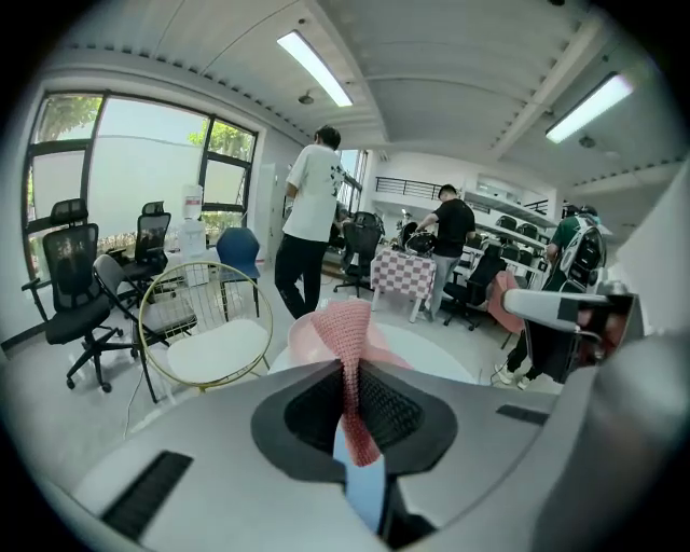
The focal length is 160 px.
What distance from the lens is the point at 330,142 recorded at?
933 millimetres

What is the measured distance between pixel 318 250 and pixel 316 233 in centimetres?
12.9

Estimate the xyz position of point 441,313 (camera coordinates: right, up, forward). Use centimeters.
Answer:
(138.4, -50.9, 217.2)

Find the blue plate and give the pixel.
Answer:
(361,486)

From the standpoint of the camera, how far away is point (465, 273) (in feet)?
7.05

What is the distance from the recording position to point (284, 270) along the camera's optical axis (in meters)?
1.04

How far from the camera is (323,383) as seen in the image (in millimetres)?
75

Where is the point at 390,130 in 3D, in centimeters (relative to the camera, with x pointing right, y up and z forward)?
(76.1, 256.5, 221.1)

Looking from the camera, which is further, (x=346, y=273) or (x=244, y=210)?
(x=244, y=210)

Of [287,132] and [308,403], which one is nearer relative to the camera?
[308,403]

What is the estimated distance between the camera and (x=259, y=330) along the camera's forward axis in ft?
2.23

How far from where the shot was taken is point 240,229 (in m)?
1.48

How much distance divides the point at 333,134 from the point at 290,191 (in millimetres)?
527

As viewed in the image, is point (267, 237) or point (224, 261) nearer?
point (224, 261)

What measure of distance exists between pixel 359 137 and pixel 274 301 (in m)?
3.19

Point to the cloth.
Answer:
(350, 322)

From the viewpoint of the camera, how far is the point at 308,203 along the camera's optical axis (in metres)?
0.94

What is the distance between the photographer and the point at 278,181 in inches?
92.15

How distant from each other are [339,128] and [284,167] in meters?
1.38
